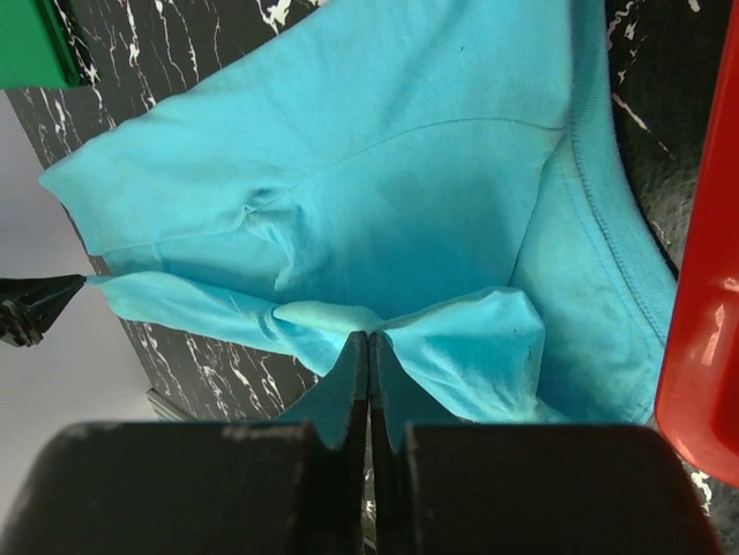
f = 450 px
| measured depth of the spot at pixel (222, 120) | 28.7 centimeters. |
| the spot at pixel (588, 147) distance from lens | 16.8 centimeters. |
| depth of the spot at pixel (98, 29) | 34.4 centimeters. |
